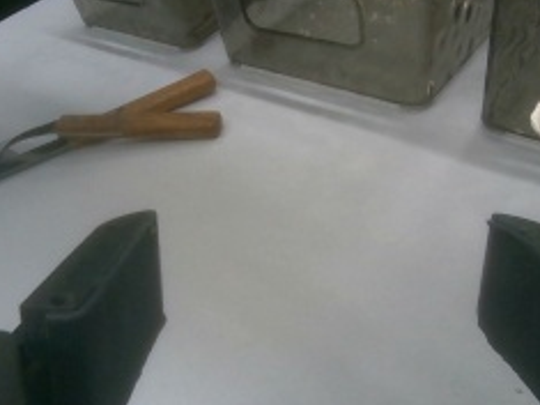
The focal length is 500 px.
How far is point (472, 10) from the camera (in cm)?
26.6
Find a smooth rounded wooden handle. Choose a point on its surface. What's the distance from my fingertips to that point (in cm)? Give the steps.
Where the fingertips would meet: pixel (314, 238), depth ≈ 11.2 cm
Smooth rounded wooden handle: pixel (166, 125), depth ≈ 28.5 cm
Ahead = object depth − fingertip depth = 28.5 − 11.2 = 17.3 cm
Right of the fingertips ≈ -7.1 cm
Down from the fingertips ≈ -5.4 cm
Total distance = √(ahead² + right² + down²) = √(17.3² + (-7.1)² + (-5.4)²) = 19.5 cm
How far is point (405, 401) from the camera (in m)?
0.163
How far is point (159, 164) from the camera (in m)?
0.280
